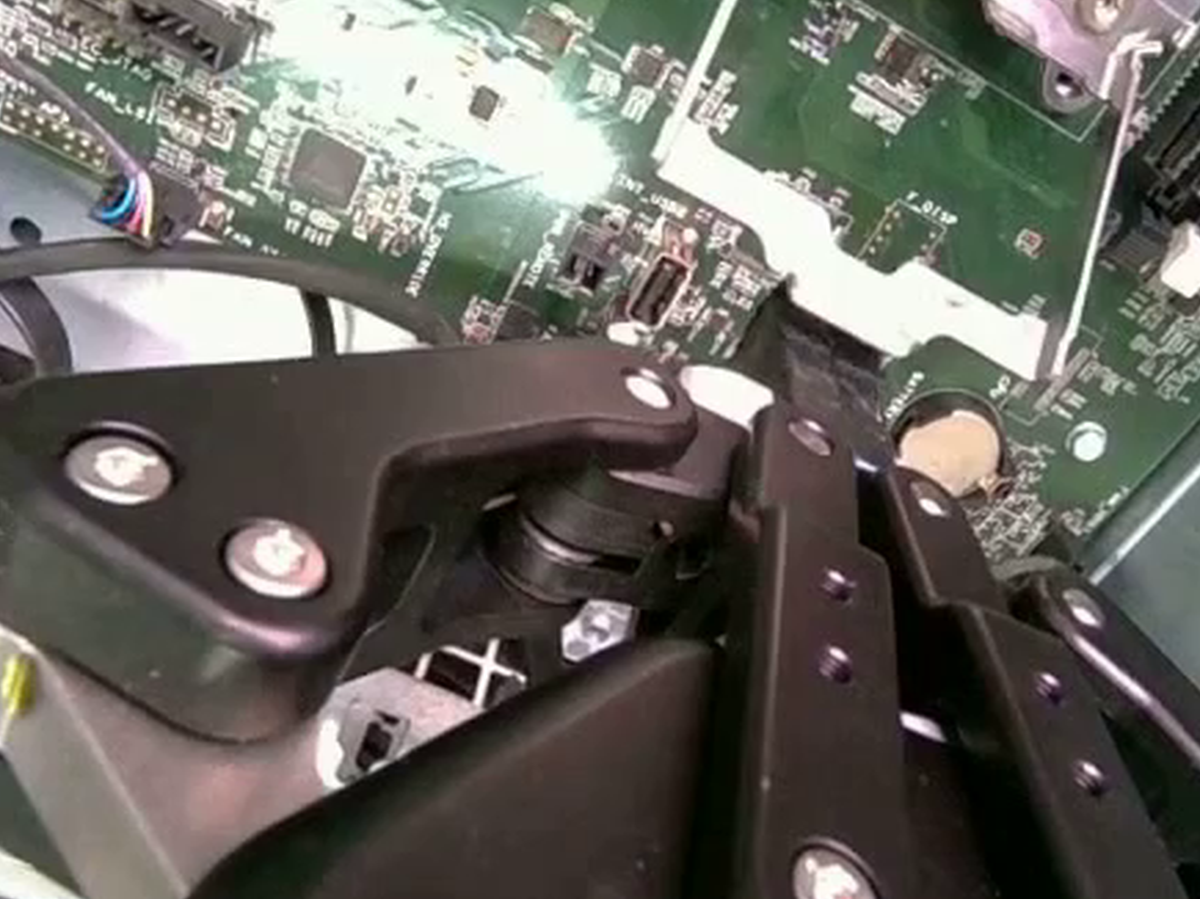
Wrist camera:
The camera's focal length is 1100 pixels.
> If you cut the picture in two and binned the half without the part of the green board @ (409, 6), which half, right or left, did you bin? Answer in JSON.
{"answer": "right"}
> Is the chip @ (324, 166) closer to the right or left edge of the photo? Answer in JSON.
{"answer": "left"}
